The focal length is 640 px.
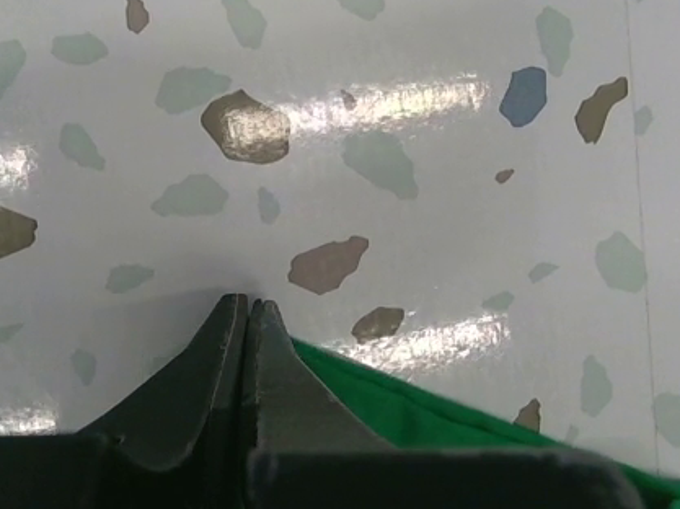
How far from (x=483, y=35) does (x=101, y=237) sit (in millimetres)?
104

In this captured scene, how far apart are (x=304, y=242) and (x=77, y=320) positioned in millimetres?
56

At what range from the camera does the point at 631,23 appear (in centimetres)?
16.7

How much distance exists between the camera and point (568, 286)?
0.175m

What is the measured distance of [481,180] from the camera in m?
0.163

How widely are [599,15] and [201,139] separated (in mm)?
106

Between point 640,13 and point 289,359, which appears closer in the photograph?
point 289,359

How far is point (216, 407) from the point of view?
85 mm

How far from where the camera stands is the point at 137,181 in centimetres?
14.0

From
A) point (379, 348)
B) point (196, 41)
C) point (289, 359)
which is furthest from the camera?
point (379, 348)

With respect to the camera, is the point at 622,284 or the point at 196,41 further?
the point at 622,284

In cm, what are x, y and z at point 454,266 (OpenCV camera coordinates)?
(2.8, 0.3, 16.5)

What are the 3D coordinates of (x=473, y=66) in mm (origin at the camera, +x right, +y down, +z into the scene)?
(33, -47, 157)

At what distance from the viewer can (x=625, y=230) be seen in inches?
6.95

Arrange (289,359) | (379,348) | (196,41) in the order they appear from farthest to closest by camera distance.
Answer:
(379,348), (196,41), (289,359)

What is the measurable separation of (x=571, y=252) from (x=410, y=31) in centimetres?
7.2

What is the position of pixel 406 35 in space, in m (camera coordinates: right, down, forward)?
(0.016, -0.053, 0.151)

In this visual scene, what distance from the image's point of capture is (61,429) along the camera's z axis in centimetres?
14.5

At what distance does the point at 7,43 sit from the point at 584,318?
0.158 m

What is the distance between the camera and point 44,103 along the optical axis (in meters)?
0.132

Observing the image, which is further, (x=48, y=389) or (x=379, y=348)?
(x=379, y=348)

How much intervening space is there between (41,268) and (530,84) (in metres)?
0.126

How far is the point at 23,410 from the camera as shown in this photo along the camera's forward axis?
5.61 inches
